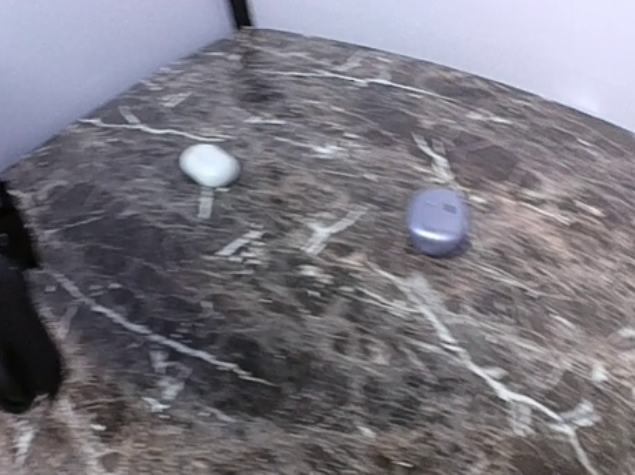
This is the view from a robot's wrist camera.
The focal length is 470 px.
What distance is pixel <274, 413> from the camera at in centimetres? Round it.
28
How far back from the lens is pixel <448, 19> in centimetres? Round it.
58
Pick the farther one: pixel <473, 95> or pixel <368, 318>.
pixel <473, 95>
